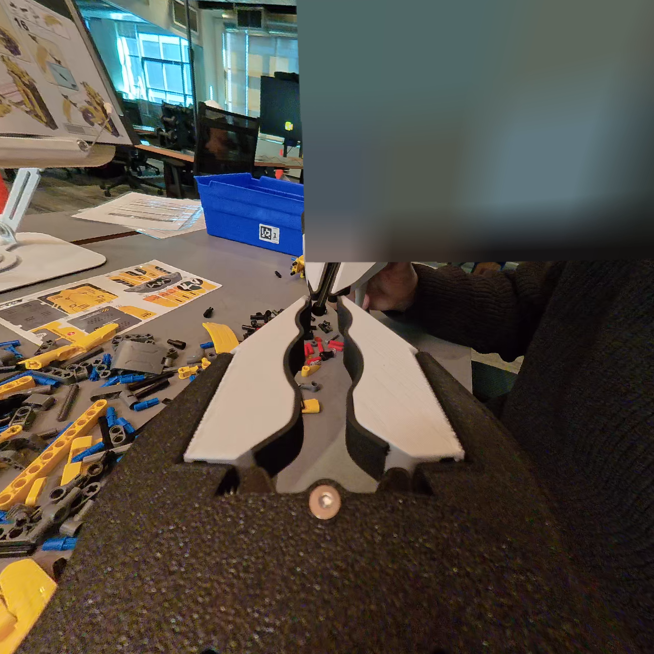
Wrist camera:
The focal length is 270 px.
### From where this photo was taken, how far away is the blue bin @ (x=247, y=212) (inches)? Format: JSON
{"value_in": 19.8}

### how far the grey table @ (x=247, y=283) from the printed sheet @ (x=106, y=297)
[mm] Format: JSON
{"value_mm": 168}

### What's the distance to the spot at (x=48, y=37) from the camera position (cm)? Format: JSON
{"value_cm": 29.9}

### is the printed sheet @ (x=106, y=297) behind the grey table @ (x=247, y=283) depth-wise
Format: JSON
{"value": false}

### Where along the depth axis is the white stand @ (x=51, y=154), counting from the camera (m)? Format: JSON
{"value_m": 0.292}

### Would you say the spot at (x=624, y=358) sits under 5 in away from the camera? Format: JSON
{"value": false}

